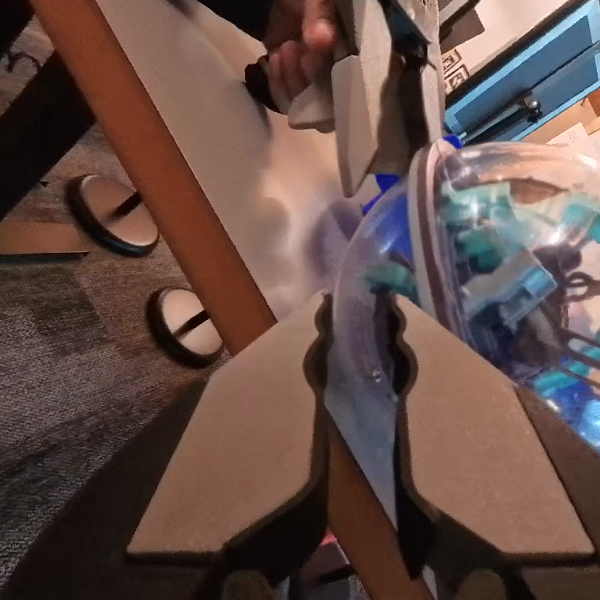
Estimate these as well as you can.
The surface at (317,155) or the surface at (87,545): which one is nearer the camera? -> surface at (87,545)
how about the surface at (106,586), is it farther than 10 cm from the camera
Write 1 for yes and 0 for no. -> 0
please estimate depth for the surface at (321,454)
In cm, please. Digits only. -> 7.7
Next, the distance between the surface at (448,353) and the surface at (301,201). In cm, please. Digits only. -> 22.6
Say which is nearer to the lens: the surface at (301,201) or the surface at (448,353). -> surface at (448,353)
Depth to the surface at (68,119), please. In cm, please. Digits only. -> 75.2
